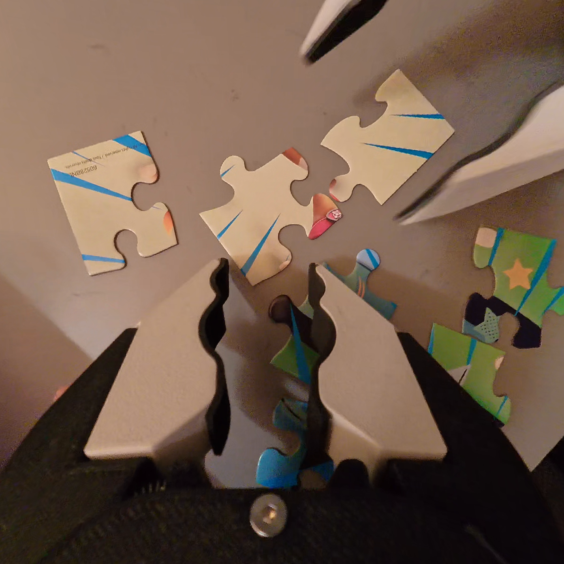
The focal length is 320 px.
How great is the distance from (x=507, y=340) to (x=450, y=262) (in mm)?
52

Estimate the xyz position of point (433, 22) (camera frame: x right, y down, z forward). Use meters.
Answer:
(0.079, -0.135, 0.177)

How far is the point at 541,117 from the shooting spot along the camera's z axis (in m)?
0.088

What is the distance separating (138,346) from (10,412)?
11.3 cm

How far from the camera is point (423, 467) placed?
60 millimetres

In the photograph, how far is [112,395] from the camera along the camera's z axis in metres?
0.072

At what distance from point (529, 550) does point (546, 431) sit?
162 mm

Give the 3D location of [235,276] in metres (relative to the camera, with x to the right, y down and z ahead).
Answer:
(-0.023, -0.002, 0.159)

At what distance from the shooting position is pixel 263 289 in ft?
0.523

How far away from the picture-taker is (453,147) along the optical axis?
0.174 m

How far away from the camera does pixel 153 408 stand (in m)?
0.069

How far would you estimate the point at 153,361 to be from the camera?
0.081m

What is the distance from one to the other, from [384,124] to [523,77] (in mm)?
81

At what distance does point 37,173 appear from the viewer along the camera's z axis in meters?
0.153

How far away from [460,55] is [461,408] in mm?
189

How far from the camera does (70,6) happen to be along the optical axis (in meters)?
0.160

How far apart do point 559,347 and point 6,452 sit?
0.927 feet

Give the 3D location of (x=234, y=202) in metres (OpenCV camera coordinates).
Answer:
(-0.024, -0.039, 0.161)
